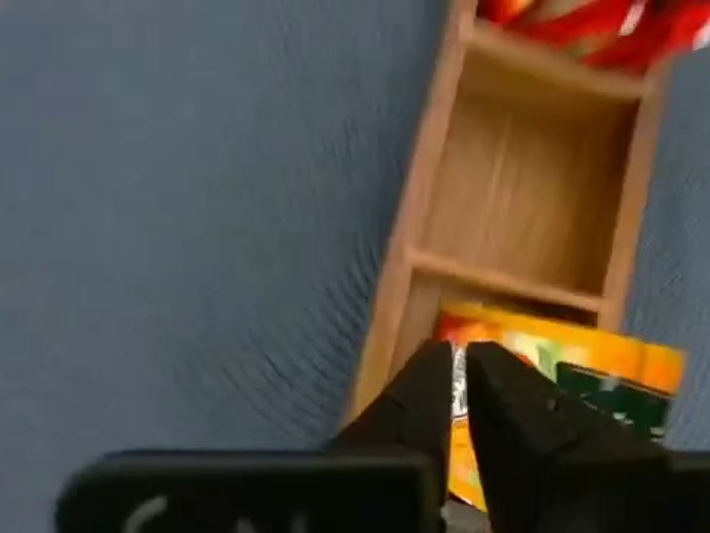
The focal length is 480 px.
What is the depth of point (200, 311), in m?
0.182
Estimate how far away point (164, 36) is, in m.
0.187
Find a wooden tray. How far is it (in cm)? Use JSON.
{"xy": [515, 236], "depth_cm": 19.4}
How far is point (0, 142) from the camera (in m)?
0.176
